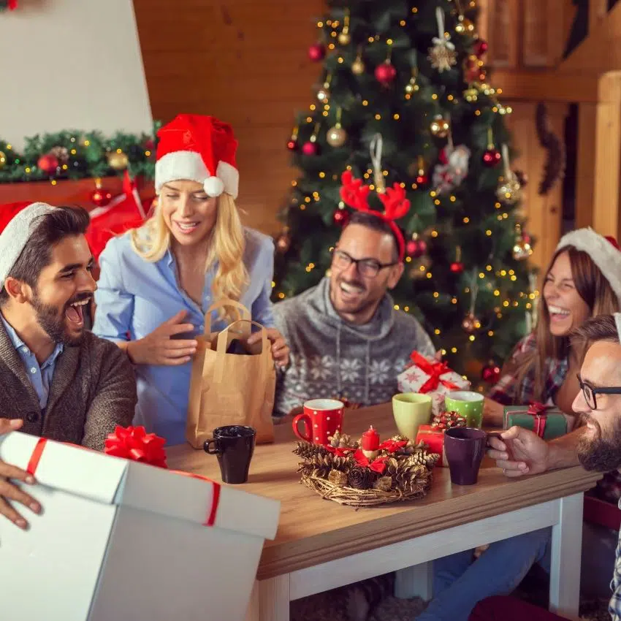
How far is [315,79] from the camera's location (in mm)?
4516

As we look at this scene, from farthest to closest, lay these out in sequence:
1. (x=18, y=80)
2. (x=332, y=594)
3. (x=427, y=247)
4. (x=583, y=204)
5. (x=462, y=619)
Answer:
1. (x=583, y=204)
2. (x=427, y=247)
3. (x=18, y=80)
4. (x=332, y=594)
5. (x=462, y=619)

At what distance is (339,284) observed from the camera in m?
2.77

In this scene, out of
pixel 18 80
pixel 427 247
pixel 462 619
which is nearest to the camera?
pixel 462 619

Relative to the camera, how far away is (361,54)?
3598 mm

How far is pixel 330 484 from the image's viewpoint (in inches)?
63.7

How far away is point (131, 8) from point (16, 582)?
2.61 meters

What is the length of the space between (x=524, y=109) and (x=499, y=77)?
0.85ft

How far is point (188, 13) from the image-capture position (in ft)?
13.8

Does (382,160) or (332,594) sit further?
(382,160)

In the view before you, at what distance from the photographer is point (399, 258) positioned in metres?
2.78

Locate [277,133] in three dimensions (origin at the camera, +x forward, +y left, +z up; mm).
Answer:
(4461, 174, 949)

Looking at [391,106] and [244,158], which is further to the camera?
[244,158]

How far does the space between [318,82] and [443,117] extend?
587 mm

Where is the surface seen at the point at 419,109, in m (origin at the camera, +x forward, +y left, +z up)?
(3.59, -0.47, 0.87)

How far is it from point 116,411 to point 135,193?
1.57 m

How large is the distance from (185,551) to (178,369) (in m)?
1.06

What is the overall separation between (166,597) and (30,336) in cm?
75

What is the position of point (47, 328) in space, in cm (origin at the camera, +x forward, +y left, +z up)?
(182, 57, -4)

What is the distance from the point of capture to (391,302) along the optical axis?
9.54 ft

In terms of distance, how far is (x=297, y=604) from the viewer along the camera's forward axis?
7.81ft

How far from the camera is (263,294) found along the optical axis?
8.29 feet
